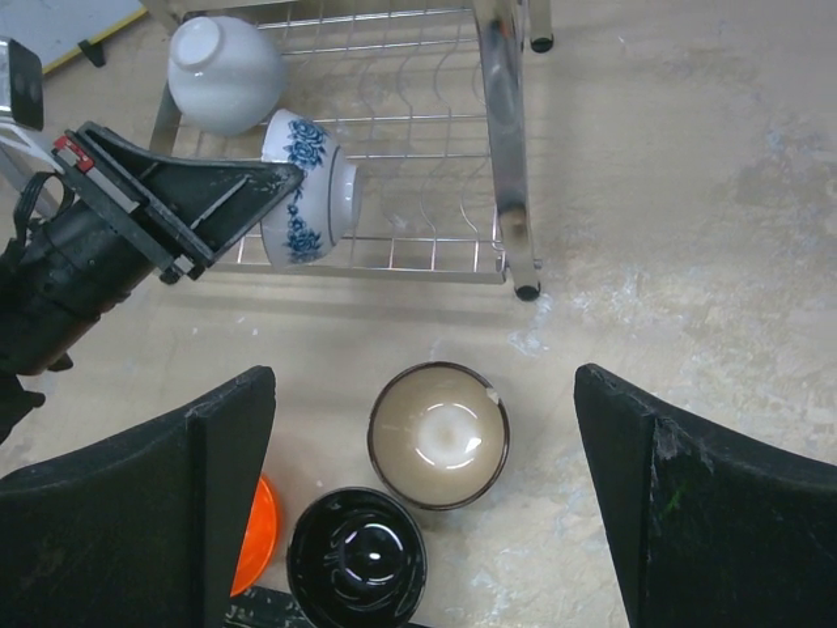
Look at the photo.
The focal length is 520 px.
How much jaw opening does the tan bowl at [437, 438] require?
~11.1cm
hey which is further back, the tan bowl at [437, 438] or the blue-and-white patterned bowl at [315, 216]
the tan bowl
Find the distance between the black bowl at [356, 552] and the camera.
~42.9cm
